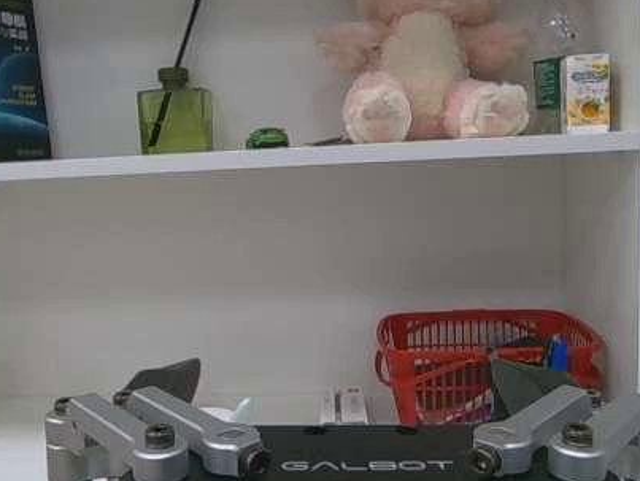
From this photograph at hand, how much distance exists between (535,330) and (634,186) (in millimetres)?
295

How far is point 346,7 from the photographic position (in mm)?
825

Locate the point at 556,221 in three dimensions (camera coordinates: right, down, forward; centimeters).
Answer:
(32.0, -2.6, 84.6)

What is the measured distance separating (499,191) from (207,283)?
426 millimetres

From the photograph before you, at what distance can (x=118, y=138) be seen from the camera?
0.88m

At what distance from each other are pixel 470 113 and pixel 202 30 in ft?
1.33

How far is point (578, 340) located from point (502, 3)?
1.433 ft

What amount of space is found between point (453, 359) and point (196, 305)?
388 mm

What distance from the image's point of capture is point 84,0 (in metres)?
0.85

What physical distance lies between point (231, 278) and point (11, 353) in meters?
0.36

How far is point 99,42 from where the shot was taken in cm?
85.7

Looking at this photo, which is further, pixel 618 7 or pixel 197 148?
pixel 197 148

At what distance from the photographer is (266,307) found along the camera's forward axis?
2.928 feet

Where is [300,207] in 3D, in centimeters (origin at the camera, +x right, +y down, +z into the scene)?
(-2.6, -4.6, 86.9)

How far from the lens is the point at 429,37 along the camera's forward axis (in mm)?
716

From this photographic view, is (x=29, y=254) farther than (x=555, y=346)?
Yes

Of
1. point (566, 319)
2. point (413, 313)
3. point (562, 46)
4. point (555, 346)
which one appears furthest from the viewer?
point (413, 313)

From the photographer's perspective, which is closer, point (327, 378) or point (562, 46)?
point (562, 46)

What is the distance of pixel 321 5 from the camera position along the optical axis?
828 mm

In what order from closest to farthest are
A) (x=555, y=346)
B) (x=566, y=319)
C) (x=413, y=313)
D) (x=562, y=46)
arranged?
(x=555, y=346) < (x=562, y=46) < (x=566, y=319) < (x=413, y=313)

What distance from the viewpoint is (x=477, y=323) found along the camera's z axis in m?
0.86

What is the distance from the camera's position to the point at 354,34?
0.73 meters

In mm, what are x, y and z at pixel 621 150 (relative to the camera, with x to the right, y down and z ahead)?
(311, -93, 642)
